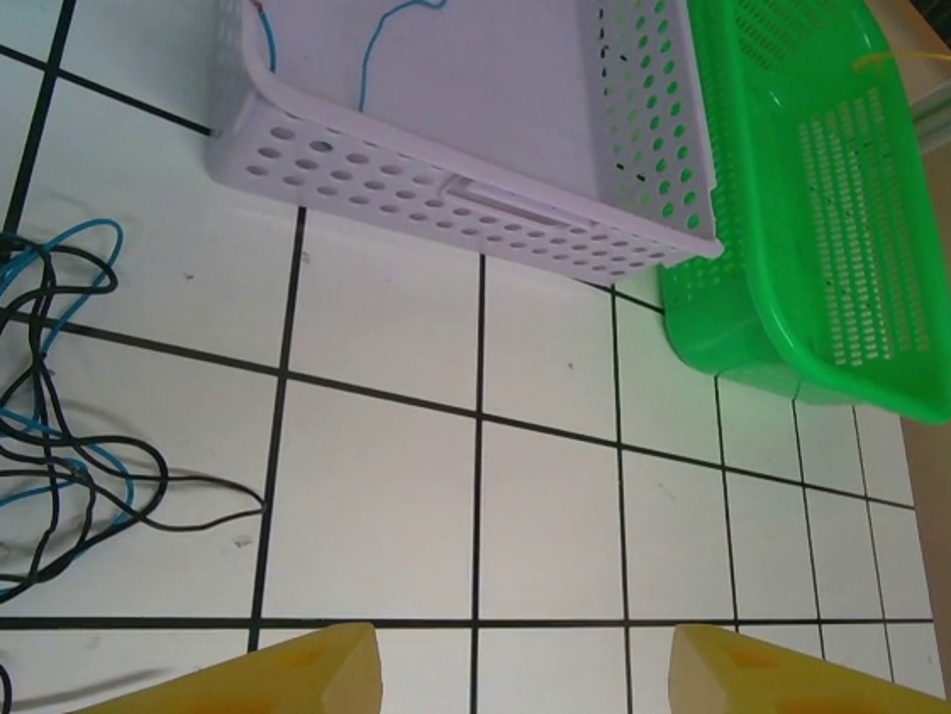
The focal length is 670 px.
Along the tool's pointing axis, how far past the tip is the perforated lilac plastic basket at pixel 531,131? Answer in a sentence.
The along-axis distance from the fingertips to the perforated lilac plastic basket at pixel 531,131 works out to 0.373 meters.
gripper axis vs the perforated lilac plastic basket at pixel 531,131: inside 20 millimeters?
no
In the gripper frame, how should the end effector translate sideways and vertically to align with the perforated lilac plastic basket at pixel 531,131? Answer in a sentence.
The in-plane displacement from the gripper axis to the perforated lilac plastic basket at pixel 531,131 amounts to 0.006 meters to the right and 0.044 meters up.
